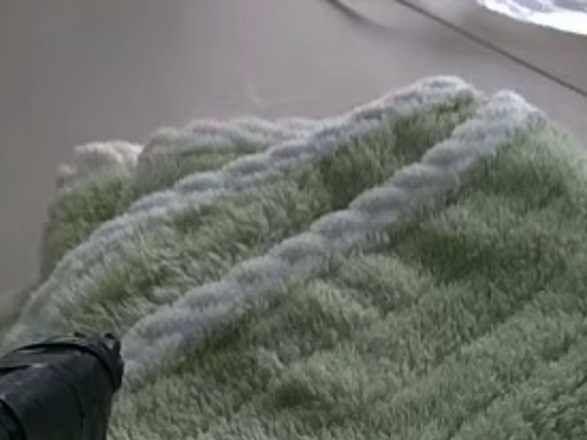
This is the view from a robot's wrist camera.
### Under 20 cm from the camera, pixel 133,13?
no

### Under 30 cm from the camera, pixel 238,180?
yes

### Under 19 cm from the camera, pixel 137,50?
no

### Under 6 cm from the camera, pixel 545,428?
no

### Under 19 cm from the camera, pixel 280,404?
yes

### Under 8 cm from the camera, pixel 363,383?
no

